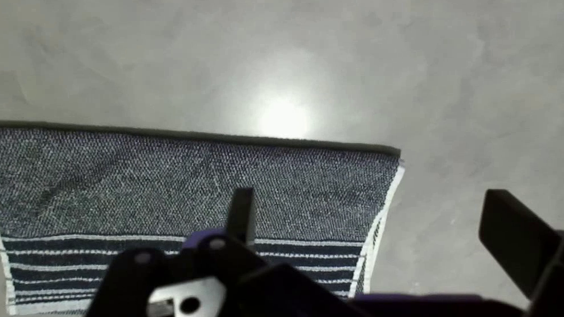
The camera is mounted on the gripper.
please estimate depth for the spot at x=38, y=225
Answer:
43.0 centimeters
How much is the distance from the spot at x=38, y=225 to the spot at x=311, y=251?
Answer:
28.9 centimeters
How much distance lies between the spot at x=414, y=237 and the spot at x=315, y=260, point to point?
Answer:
12.7 centimeters
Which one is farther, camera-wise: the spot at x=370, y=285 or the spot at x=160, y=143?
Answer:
the spot at x=370, y=285
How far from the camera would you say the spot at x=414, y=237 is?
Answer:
51.8 centimeters
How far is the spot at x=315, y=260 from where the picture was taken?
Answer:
50.0 centimeters
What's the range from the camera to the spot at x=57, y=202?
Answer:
42.0 centimeters
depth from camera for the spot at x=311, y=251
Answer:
49.2 centimeters
